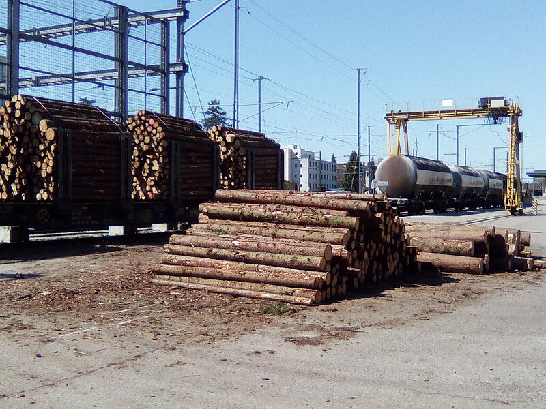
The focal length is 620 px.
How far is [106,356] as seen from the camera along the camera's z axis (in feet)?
19.8

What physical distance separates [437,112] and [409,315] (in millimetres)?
38627

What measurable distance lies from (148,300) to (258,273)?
1.65 meters

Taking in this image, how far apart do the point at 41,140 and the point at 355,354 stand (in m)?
11.7

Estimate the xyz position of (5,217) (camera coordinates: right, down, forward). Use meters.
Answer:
(-6.16, 0.29, 14.20)

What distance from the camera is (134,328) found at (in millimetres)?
7211

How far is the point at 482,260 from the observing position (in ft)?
40.1

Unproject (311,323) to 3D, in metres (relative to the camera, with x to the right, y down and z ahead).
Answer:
(0.48, 1.48, 7.66)

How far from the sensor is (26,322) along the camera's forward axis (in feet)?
24.4

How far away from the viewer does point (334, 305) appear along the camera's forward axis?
8.86 metres

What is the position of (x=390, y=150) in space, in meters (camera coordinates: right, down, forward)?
(8.46, -3.92, 44.66)

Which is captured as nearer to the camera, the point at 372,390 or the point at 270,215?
the point at 372,390

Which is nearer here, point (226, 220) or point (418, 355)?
point (418, 355)

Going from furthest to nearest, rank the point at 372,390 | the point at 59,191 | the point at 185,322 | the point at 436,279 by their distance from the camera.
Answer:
1. the point at 59,191
2. the point at 436,279
3. the point at 185,322
4. the point at 372,390

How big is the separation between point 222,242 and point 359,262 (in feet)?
7.45

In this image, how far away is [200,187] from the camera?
19.8m

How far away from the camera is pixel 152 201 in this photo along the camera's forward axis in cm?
1875

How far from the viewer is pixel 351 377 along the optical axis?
5500 mm

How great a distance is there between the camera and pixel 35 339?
261 inches

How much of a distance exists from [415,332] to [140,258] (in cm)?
797

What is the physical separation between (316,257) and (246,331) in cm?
221

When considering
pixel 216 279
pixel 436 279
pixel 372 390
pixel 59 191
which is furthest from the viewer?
pixel 59 191

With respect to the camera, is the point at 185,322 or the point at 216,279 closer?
the point at 185,322
